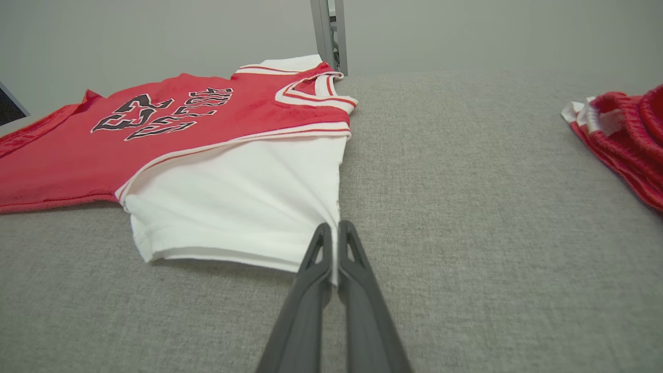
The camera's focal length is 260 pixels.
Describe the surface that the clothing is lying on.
a grey, fabric-like surface

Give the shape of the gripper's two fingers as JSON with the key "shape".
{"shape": "long and tapered"}

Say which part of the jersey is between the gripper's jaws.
the white sleeve's corner

What distance separates the point at (562, 225) from the camera (m)? Digits only.
0.138

Which of the point at (122, 31) or the point at (210, 190) is the shorter distance from the camera?
point at (210, 190)

Checking: how far is the white sleeve @ (248, 202) from my camera right now (m)? Digits only.
0.151

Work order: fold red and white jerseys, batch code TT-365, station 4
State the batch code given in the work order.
TT-365

